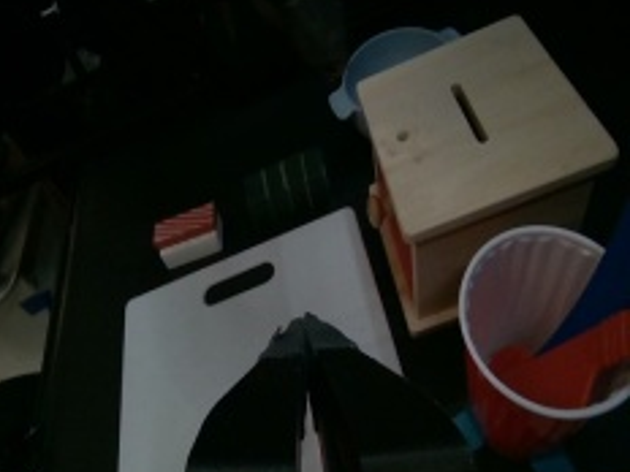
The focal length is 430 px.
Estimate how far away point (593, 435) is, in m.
0.301
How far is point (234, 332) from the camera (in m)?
0.427
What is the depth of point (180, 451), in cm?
38.6
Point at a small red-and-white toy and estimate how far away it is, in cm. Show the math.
Pixel: (186, 231)
Endpoints: (157, 248), (218, 225)
Apparent size = sqrt((218 - 157)^2 + (248 - 225)^2) = 65 px
Actual size: about 7.3 cm
Distance from the camera = focal length * actual size / apparent size = 430 * 7.3 / 65 = 48.3 cm
